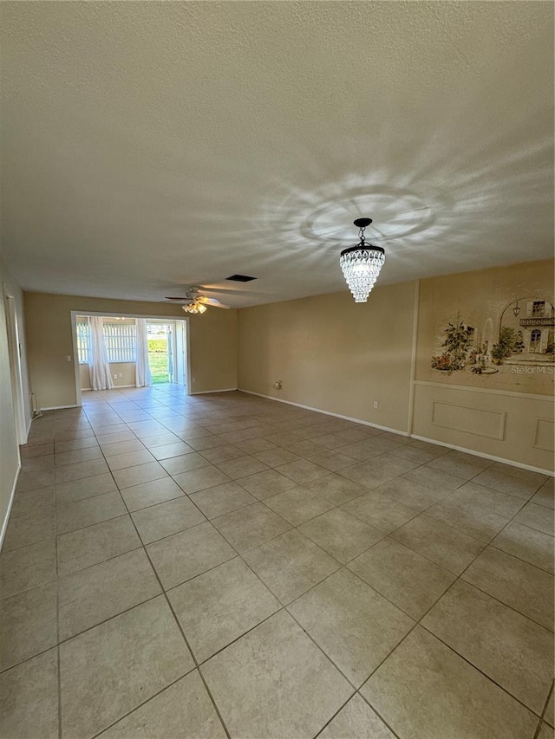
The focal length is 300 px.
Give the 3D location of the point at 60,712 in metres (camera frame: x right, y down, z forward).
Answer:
(-0.89, 1.40, 1.21)

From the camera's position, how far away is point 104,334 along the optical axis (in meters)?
8.34

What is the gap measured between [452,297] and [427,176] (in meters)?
2.87

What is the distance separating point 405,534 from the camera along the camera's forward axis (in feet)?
7.65

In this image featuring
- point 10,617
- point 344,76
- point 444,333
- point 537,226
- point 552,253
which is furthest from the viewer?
point 444,333

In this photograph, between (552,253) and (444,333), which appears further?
(444,333)

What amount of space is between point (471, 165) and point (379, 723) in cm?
258

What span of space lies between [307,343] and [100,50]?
5.56 meters

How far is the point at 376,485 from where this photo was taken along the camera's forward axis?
3113mm

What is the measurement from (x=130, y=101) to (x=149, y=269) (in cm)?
296

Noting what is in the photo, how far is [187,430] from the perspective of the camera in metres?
4.96

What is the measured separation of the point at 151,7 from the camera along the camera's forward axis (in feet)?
2.66

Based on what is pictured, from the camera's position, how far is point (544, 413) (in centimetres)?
335

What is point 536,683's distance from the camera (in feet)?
4.45

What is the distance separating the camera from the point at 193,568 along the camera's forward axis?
6.50 ft

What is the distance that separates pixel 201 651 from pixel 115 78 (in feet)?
8.06

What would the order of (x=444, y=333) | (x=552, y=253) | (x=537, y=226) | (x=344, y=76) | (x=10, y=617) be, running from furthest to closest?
(x=444, y=333)
(x=552, y=253)
(x=537, y=226)
(x=10, y=617)
(x=344, y=76)

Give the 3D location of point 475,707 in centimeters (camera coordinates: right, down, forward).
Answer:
(84, 143, 126)

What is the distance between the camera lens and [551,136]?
1330mm

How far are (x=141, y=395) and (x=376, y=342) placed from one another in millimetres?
5981

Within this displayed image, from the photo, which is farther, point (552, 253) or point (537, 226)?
point (552, 253)

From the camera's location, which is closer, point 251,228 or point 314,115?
point 314,115

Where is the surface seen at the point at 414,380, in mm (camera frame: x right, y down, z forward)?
(2103, 172, 4535)
